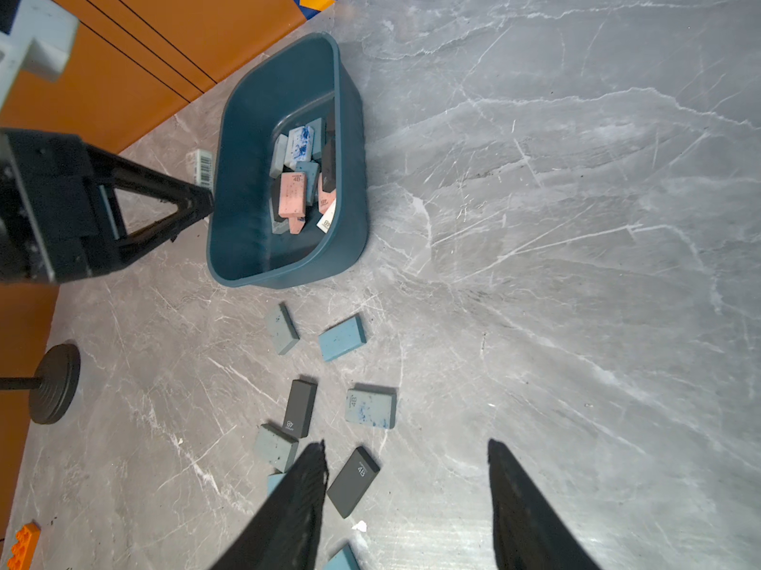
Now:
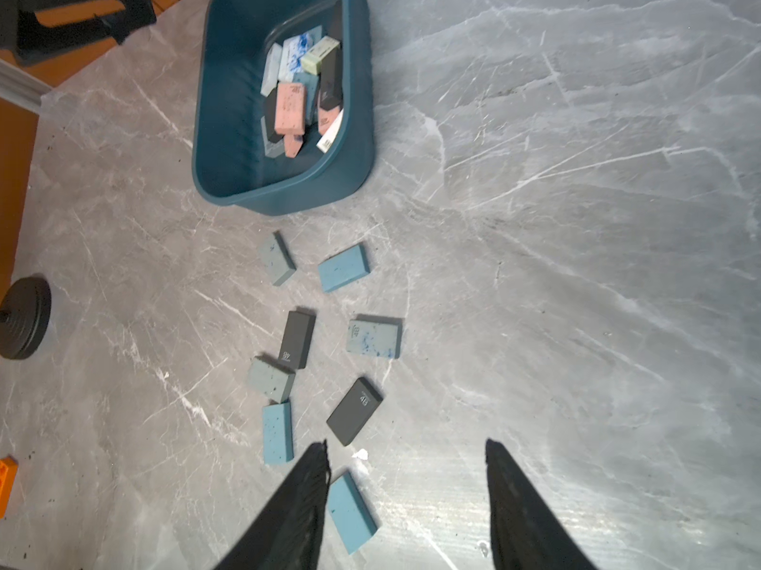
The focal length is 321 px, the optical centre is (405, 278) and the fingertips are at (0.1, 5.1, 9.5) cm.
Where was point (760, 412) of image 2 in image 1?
[742, 489]
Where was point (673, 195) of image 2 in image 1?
[640, 270]
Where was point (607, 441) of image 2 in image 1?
[595, 516]
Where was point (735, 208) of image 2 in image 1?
[698, 282]
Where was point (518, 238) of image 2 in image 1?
[500, 310]
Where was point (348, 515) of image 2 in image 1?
out of view
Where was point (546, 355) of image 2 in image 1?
[532, 427]
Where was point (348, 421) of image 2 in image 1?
[348, 491]
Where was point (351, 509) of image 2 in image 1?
out of view
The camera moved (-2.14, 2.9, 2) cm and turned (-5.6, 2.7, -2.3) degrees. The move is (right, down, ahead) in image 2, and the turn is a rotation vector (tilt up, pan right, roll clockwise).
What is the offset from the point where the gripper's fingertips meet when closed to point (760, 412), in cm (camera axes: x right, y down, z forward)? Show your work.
In image 1: (742, 489)
Lens distortion: small
Corrected for the turn = (742, 489) rotated by (5.6, -2.7, 2.3) degrees = (687, 450)
Parallax in x = 687 - 760 = -73 px
Pixels from centre = 687 - 405 = 282 px
Depth = (focal length · move right - pixels from centre · move ahead) / parallax = (321 · (-2.14) - 282 · 2) / (-73) = (-686.94 - 564) / (-73) = -1250.94 / (-73) = 17.1 cm
Right of the camera ≈ 19.0 cm
Down from the camera ≈ 6.7 cm
From the fingertips = (right, down, depth) - fingertips = (19.0, 6.7, 17.1) - (0.1, 5.1, 9.5) = (18.9, 1.6, 7.6) cm
If I closed now, would that point be between the fingertips? no
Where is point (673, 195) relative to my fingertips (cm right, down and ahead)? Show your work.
In image 1: (640, 270)
Lens distortion: small
Corrected for the turn = (640, 270) rotated by (5.6, -2.7, 2.3) degrees = (620, 248)
Parallax in x = 620 - 673 = -53 px
Pixels from centre = 620 - 405 = 215 px
Depth = (focal length · move right - pixels from centre · move ahead) / parallax = (321 · (-2.14) - 215 · 2) / (-53) = (-686.94 - 430) / (-53) = -1116.94 / (-53) = 21.1 cm
Right of the camera ≈ 17.7 cm
Down from the camera ≈ -5.0 cm
From the fingertips = (right, down, depth) - fingertips = (17.7, -5.0, 21.1) - (0.1, 5.1, 9.5) = (17.6, -10.1, 11.6) cm
If I closed now, would that point be between the fingertips? no
